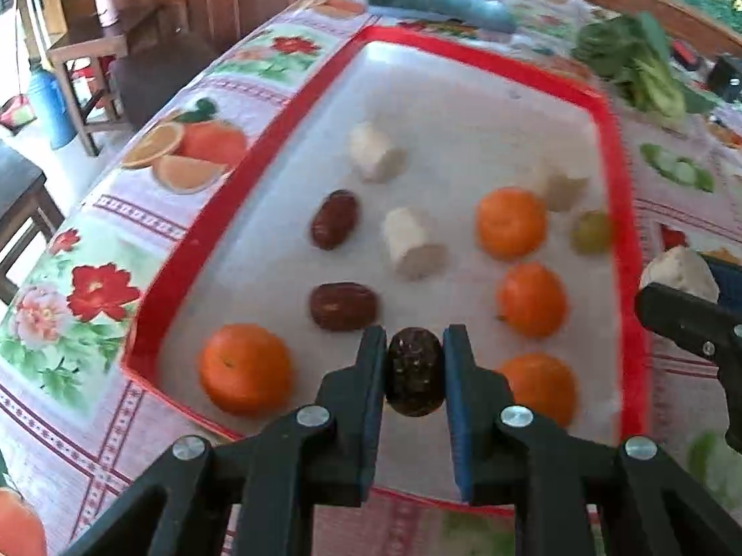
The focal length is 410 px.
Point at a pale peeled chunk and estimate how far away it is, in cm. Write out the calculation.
Pixel: (416, 255)
Edges: (402, 207), (425, 276)
Size in the image = sqrt((425 - 402)**2 + (276 - 207)**2) = 73 px
Physical size ~ 3.3 cm
Depth = focal length * physical size / size in the image = 410 * 3.3 / 73 = 18.5 cm
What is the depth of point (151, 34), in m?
1.02
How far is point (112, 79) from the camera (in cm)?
73.2
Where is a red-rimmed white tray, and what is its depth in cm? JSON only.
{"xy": [471, 116], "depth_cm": 28.1}
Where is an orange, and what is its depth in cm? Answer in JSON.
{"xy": [245, 366], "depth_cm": 12.5}
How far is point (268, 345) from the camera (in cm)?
13.6
